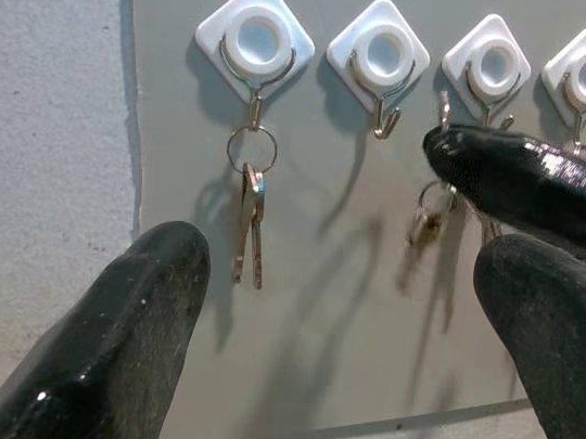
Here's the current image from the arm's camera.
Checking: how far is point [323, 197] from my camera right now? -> Depth: 0.215 m.
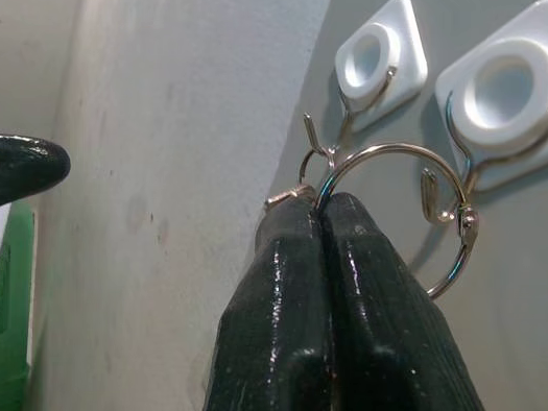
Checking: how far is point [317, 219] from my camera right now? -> Depth: 0.086 m.
